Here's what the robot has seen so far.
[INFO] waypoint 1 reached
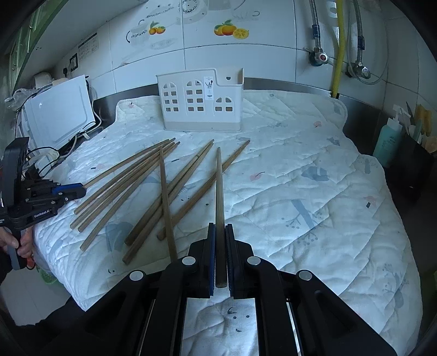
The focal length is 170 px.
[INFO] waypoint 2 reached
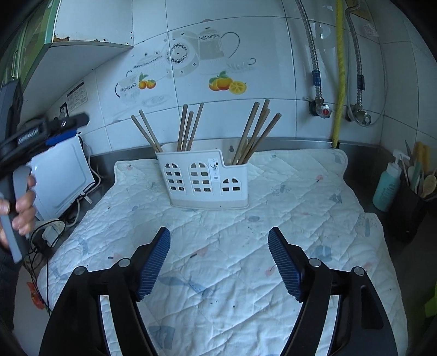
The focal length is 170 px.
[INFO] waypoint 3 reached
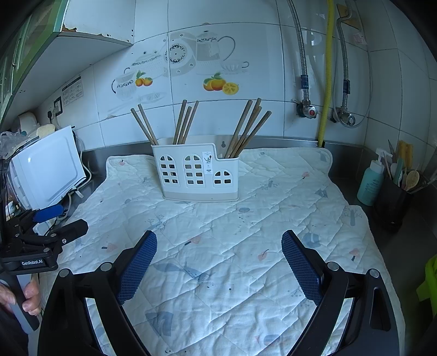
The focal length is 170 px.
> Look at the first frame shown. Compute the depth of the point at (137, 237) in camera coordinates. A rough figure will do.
About 15 centimetres from the camera.
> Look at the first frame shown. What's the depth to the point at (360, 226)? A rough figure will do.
About 14 centimetres.
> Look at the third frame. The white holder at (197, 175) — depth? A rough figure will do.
37 centimetres.
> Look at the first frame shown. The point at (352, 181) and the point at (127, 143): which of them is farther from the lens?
The point at (127, 143) is further.
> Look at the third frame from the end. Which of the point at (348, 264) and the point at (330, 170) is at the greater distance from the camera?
The point at (330, 170) is more distant.
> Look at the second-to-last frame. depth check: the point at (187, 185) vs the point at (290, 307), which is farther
That would be the point at (187, 185).
